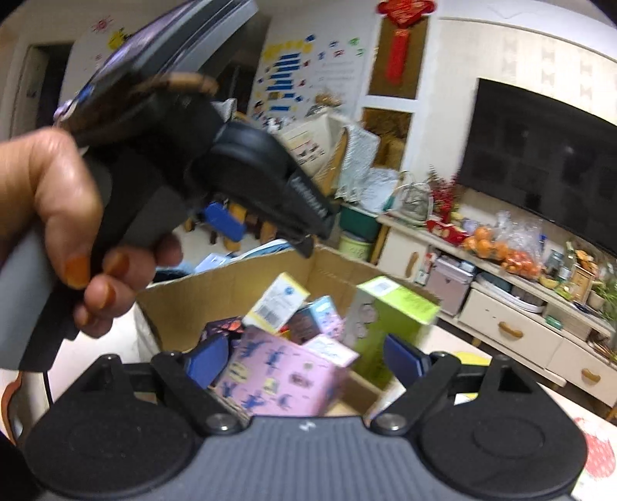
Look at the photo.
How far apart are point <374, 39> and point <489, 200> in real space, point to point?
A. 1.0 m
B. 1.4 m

B. 1.4 m

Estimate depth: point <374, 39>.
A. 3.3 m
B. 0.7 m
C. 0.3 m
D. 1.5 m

D. 1.5 m

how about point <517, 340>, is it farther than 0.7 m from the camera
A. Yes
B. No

A. Yes

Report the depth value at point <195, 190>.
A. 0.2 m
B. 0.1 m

B. 0.1 m

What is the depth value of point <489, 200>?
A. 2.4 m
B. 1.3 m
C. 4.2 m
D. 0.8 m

B. 1.3 m

